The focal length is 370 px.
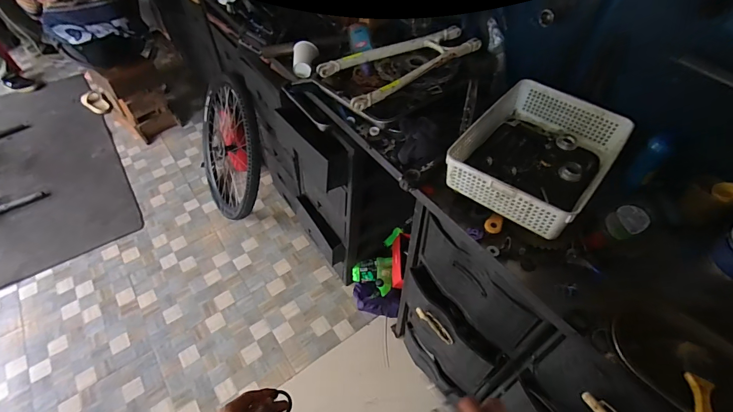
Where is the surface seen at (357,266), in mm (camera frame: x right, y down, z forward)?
(-37, 243, 1475)

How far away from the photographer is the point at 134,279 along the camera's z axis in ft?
5.209

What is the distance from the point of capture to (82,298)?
1.532 m

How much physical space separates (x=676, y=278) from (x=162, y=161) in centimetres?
220.5

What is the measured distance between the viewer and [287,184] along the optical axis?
65.09 inches

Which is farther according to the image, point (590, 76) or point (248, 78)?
point (248, 78)

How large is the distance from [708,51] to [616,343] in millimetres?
497

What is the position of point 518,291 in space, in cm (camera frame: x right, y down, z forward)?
(27.0, 15.2, 65.6)

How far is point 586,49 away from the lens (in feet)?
2.546

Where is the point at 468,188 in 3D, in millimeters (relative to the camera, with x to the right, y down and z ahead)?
(194, -34, 708)

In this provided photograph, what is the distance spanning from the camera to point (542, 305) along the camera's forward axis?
0.626m

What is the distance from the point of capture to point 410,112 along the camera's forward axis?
81.9 centimetres

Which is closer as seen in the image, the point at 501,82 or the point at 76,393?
the point at 501,82

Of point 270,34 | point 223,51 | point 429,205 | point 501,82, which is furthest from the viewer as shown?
point 223,51

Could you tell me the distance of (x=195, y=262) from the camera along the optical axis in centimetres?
165.5

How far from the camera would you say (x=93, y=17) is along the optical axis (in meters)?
1.715

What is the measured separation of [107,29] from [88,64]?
200mm

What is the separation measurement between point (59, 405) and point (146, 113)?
58.77 inches

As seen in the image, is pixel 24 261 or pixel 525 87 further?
pixel 24 261

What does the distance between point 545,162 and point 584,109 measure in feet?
0.490

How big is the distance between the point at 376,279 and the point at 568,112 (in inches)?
35.05

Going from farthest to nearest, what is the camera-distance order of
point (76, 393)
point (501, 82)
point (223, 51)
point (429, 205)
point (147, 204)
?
point (147, 204)
point (223, 51)
point (76, 393)
point (501, 82)
point (429, 205)

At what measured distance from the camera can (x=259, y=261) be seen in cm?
165.8
